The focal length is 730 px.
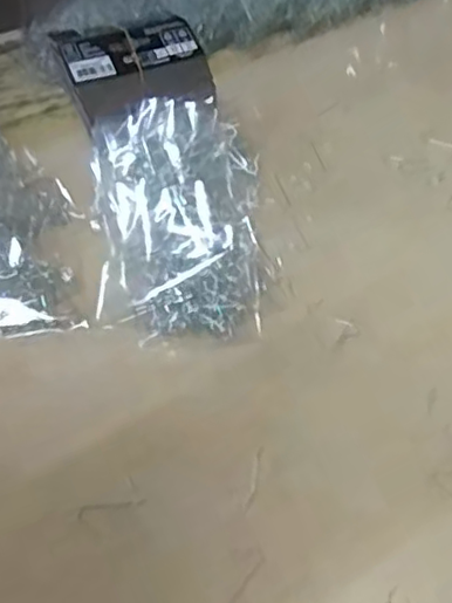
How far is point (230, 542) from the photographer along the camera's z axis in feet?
1.218

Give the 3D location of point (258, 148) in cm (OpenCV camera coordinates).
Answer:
(2.3, -11.3, 52.9)

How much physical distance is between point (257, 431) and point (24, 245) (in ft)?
0.625

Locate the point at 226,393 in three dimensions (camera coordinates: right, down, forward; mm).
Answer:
(0, 51, 424)

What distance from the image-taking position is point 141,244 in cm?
47.2

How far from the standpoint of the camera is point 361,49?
690 millimetres

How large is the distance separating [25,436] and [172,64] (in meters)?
0.277

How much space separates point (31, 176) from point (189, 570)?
0.275m

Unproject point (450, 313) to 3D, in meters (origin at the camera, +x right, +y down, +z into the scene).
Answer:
(0.140, 0.006, 0.470)

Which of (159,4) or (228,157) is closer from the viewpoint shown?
(228,157)

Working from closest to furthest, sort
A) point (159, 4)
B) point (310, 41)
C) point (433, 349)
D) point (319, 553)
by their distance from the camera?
point (319, 553)
point (433, 349)
point (159, 4)
point (310, 41)

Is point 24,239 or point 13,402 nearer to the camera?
point 13,402

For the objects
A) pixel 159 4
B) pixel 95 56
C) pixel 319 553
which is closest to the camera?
pixel 319 553

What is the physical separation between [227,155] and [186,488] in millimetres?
232

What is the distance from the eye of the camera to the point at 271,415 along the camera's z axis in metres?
0.417

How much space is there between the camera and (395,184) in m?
0.544

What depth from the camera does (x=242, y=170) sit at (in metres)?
0.509

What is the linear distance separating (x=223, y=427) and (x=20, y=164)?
22.9cm

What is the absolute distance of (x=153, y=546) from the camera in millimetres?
367

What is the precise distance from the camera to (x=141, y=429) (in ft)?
1.331

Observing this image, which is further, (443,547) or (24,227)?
(24,227)

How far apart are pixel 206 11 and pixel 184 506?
41.4cm

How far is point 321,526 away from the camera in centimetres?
37.9
